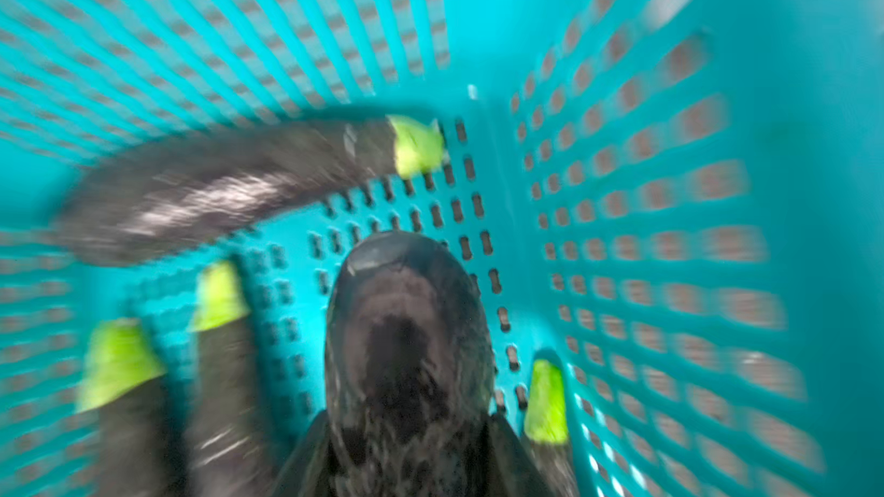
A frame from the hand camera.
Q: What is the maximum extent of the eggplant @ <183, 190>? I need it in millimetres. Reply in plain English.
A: Around 139 mm long.
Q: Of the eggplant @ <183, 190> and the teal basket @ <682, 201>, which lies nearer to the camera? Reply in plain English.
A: Should be the teal basket.
